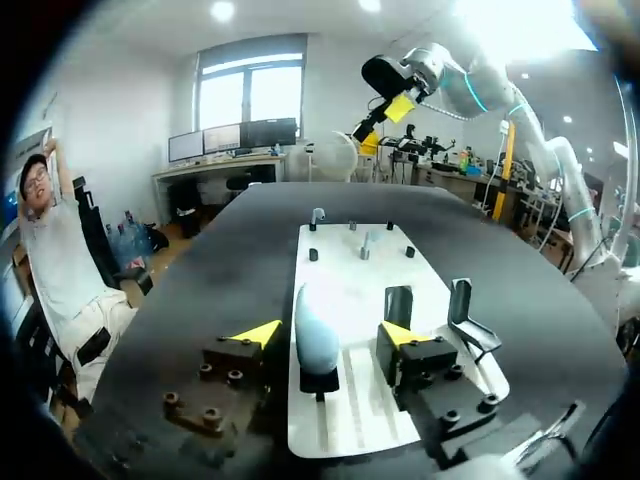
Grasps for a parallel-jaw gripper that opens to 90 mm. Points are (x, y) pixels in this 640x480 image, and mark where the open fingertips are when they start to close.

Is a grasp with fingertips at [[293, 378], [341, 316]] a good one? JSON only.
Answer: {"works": true}

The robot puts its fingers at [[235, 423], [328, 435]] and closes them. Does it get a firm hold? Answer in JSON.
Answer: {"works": false, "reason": "misses"}

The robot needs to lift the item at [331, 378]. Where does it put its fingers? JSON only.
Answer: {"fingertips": [[280, 348], [357, 347]]}

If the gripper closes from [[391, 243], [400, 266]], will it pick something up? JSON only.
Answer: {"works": false, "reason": "misses"}

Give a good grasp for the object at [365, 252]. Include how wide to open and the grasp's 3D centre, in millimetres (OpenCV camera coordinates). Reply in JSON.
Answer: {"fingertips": [[352, 250], [377, 252]], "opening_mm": 30, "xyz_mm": [42, 8, 247]}

